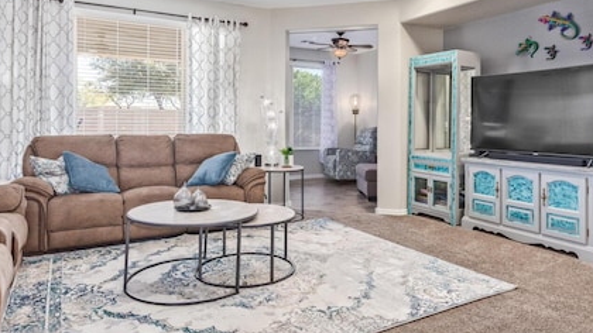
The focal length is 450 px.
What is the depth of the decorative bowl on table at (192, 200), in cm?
318.5
